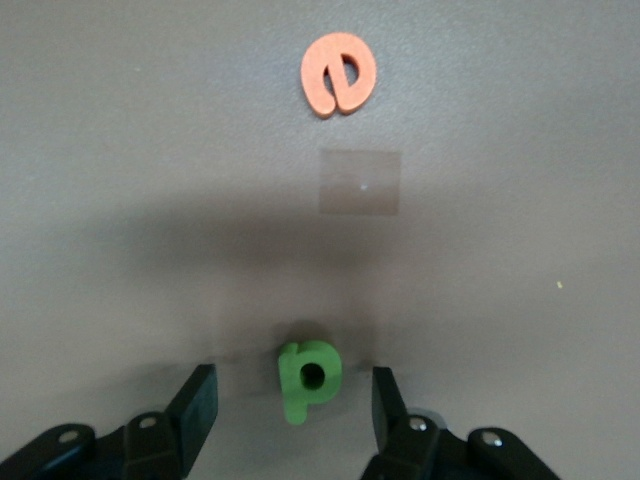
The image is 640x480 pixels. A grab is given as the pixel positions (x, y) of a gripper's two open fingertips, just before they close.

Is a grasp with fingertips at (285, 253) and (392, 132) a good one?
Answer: No

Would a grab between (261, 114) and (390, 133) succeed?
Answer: No

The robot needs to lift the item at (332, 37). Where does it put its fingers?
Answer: [[270, 66], [402, 88]]

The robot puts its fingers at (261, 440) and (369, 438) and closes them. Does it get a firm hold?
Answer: No

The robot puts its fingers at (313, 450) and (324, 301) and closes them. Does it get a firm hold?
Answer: Yes

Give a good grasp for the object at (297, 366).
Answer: [[256, 380], [368, 377]]

